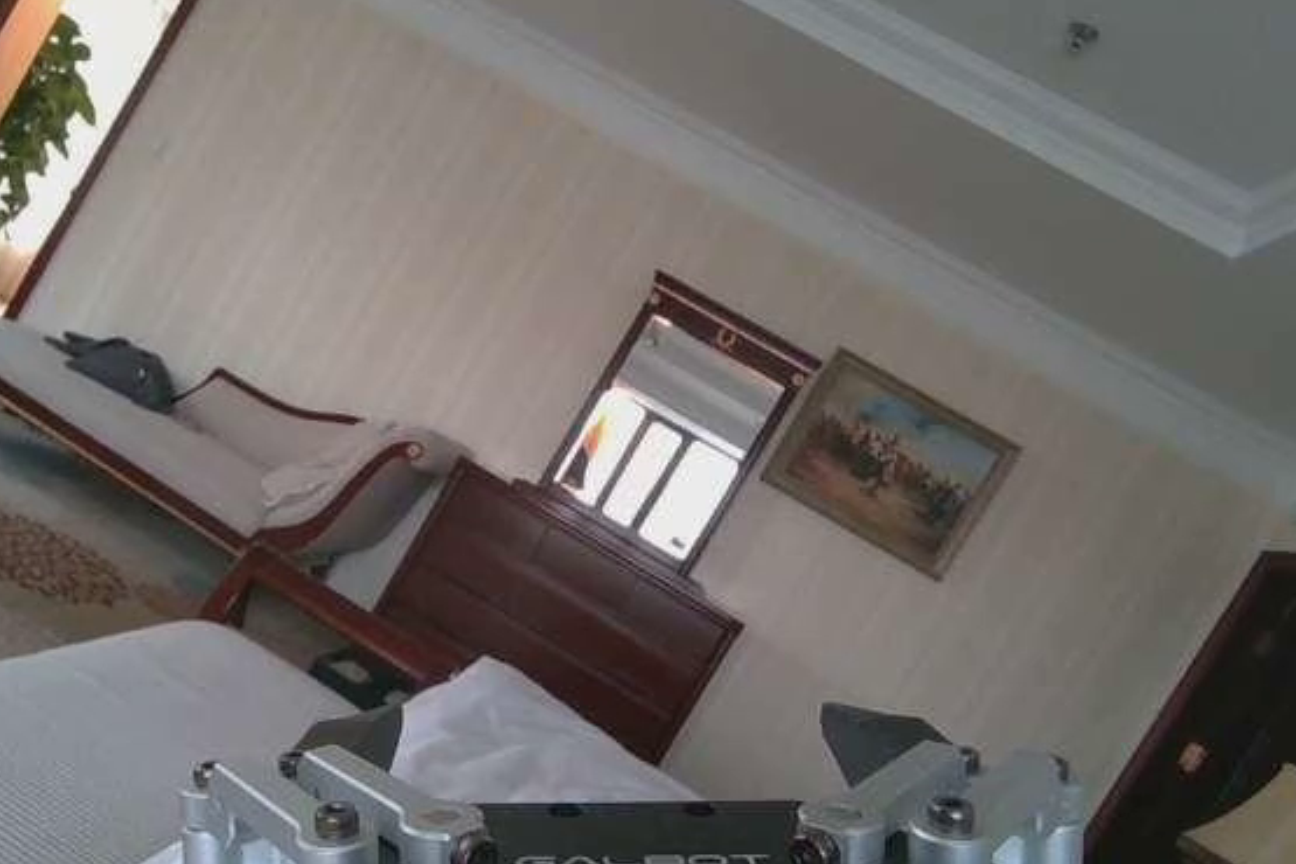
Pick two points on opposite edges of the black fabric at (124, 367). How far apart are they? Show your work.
Actual size ≈ 50.8 cm
Edge pixels: (63, 334), (174, 394)
Apparent size = √((174 − 63)² + (394 − 334)²) = 126 px
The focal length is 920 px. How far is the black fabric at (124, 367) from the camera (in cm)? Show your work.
Depth = focal length × actual size / apparent size = 920 × 50.8 / 126 = 370.9 cm
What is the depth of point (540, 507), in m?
3.268
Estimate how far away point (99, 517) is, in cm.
324.2
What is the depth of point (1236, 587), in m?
3.453
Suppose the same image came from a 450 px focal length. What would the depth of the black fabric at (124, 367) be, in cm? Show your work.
Depth = focal length × actual size / apparent size = 450 × 50.8 / 126 = 181.4 cm
